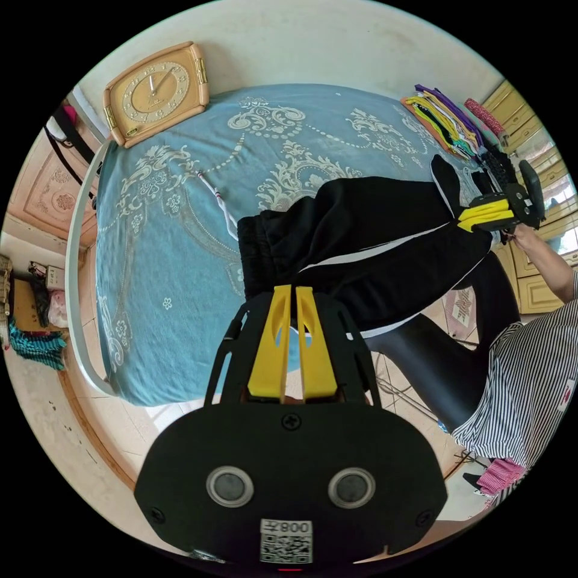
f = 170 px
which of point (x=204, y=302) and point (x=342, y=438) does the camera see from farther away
point (x=204, y=302)
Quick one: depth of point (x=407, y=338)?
30.5 centimetres
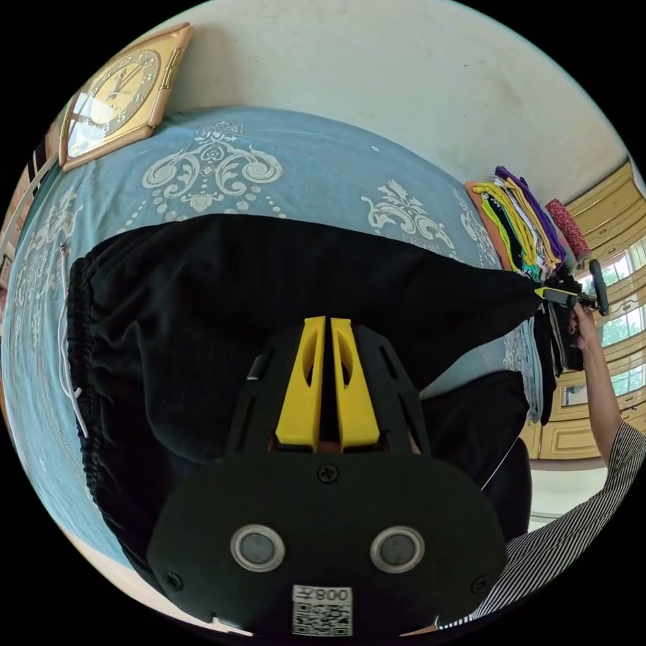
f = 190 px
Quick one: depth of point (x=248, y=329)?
18.2 centimetres
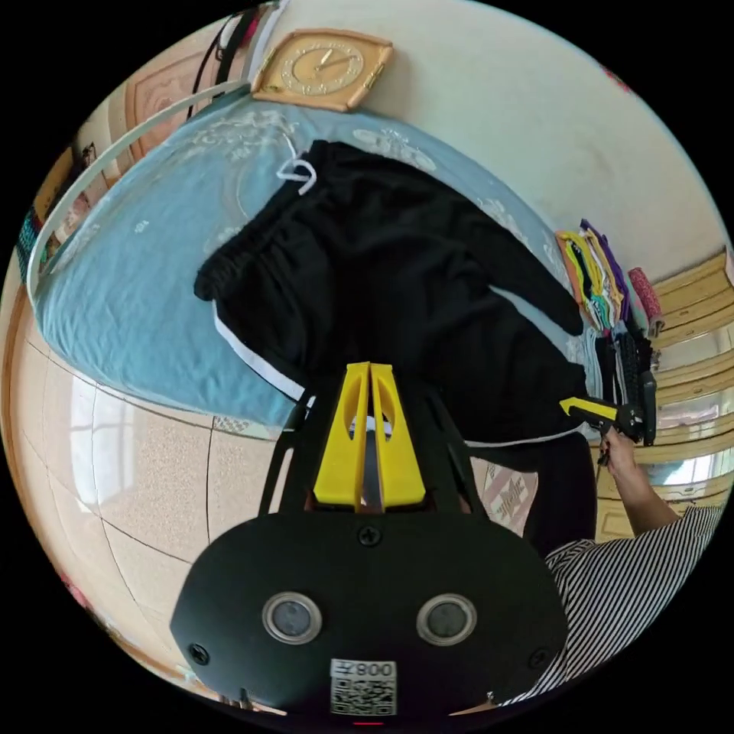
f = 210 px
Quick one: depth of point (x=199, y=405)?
18.8 centimetres
